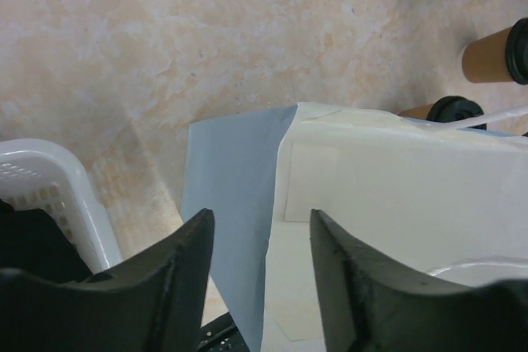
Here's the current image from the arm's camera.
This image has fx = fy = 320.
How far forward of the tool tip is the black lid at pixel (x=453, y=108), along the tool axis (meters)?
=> approximately 0.231 meters
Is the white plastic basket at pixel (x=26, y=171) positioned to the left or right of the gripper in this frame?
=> left
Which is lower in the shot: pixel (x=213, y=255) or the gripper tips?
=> pixel (x=213, y=255)
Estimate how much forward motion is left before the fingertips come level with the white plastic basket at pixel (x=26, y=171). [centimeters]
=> approximately 9.8 centimeters
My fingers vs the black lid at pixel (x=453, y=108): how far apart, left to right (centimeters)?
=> 23.5 centimeters right
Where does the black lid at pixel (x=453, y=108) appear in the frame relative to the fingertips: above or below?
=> above
